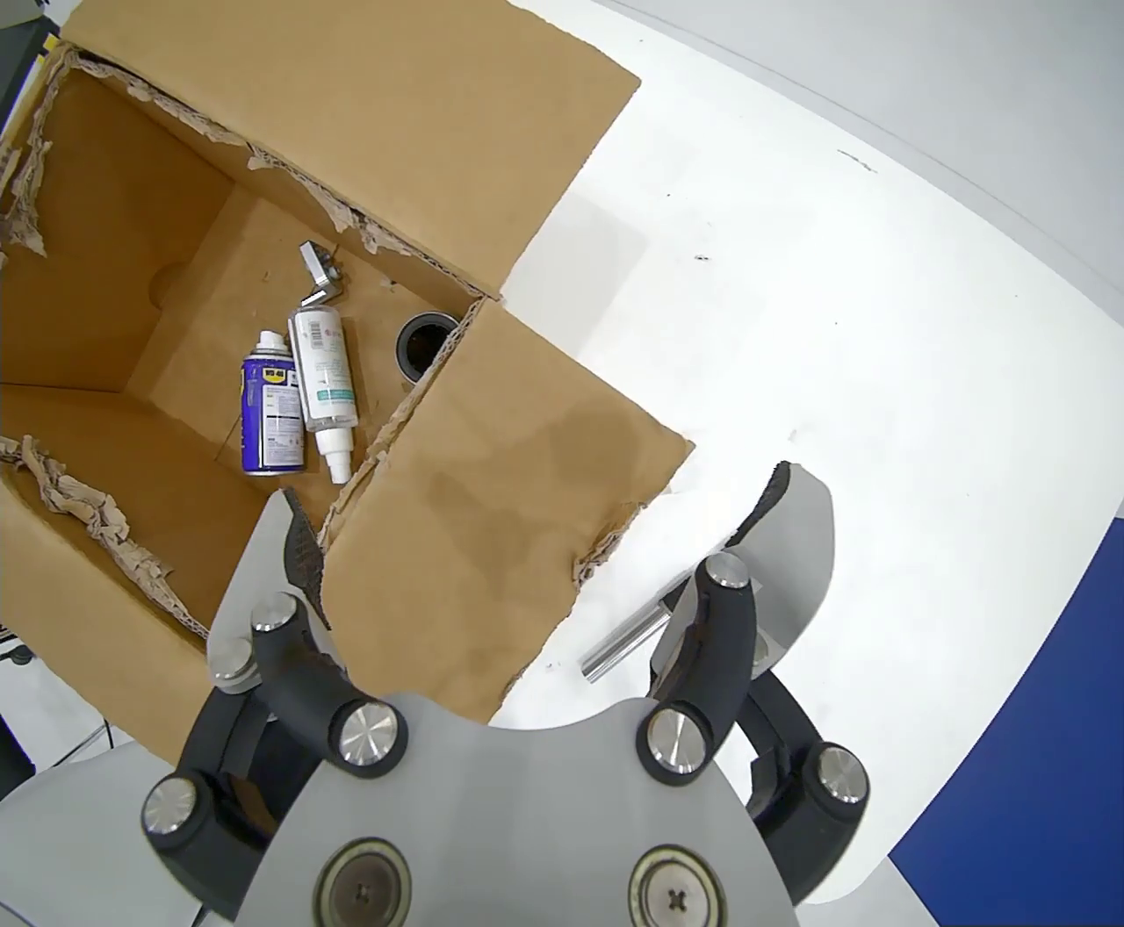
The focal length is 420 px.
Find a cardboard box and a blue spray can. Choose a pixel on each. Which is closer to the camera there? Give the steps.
Cardboard box: pixel (173, 155), depth ≈ 28.6 cm
Blue spray can: pixel (270, 416), depth ≈ 32.0 cm
Depths: 28.6 < 32.0
Closer to the camera: cardboard box
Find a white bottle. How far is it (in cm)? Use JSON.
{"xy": [313, 329], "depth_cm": 31.6}
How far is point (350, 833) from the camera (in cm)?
4.9
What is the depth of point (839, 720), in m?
0.348
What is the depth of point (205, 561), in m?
0.255
